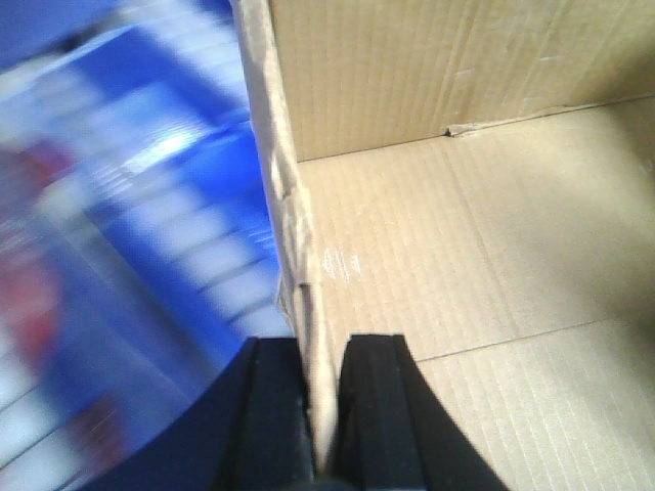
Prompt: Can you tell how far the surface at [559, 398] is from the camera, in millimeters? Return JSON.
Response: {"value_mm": 271}

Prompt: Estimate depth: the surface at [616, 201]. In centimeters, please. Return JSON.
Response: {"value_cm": 32.8}

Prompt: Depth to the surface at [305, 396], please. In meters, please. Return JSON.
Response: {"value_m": 0.091}

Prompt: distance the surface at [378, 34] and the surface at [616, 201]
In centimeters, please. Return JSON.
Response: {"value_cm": 19.5}

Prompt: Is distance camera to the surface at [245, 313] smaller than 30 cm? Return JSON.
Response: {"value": false}

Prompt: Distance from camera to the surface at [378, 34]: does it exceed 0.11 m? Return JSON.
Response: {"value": true}

